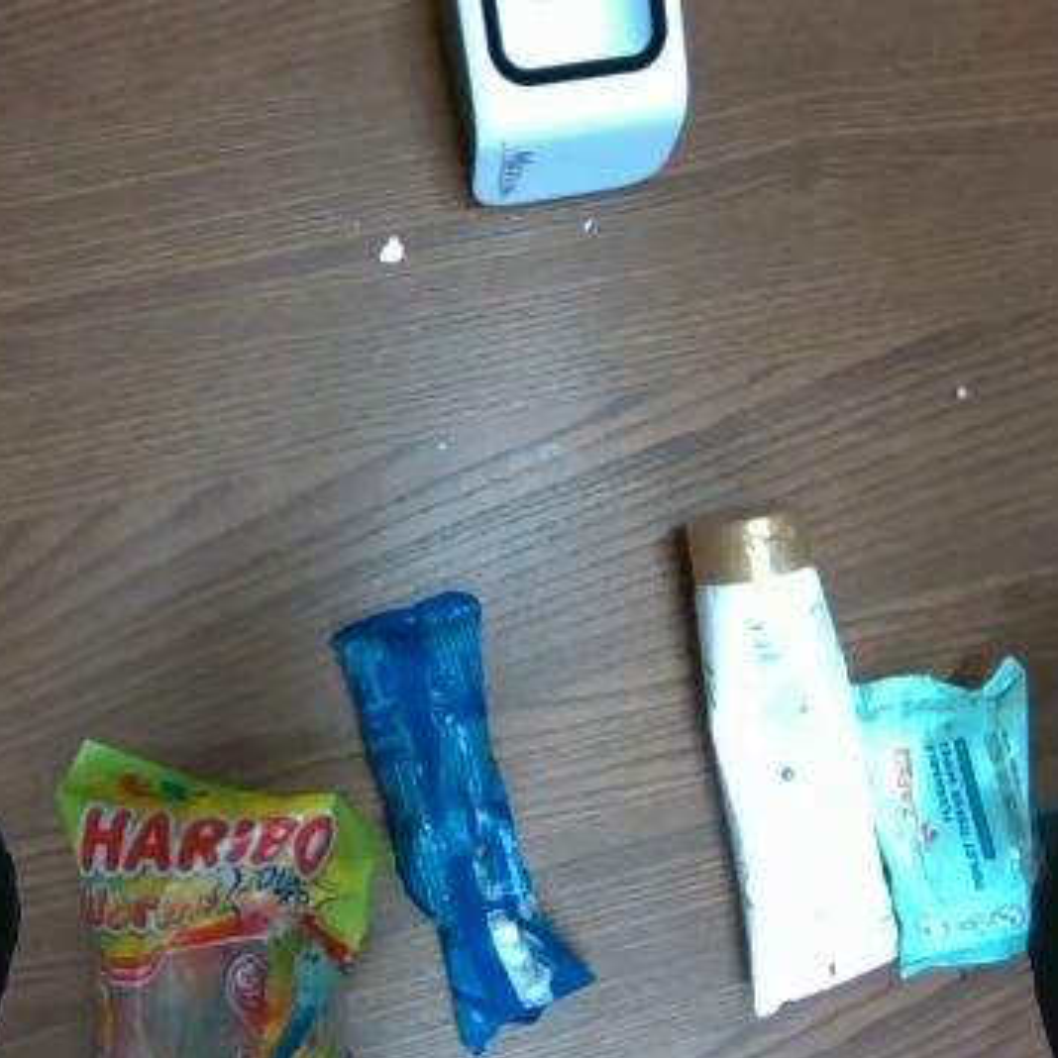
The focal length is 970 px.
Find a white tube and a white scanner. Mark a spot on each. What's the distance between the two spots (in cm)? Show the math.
White tube: pixel (786, 732), depth ≈ 39.9 cm
White scanner: pixel (575, 60), depth ≈ 37.4 cm
Difference across the image ≈ 28.0 cm
Depth difference = 39.9 - 37.4 = 2.5 cm
Total distance = sqrt(difference across the image^2 + depth difference^2) = sqrt(28.0^2 + 2.5^2) = 28.1 cm
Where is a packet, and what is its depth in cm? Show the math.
Pixel: (224, 866)
Opposite edges: (87, 906), (370, 906)
Size in the image = 370 - 87 = 283 px
Physical size ≈ 10.4 cm
Distance = focal length * physical size / size in the image = 970 * 10.4 / 283 = 35.6 cm
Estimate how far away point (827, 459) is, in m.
0.45
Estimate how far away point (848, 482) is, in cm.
44.7
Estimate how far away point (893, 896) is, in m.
0.42
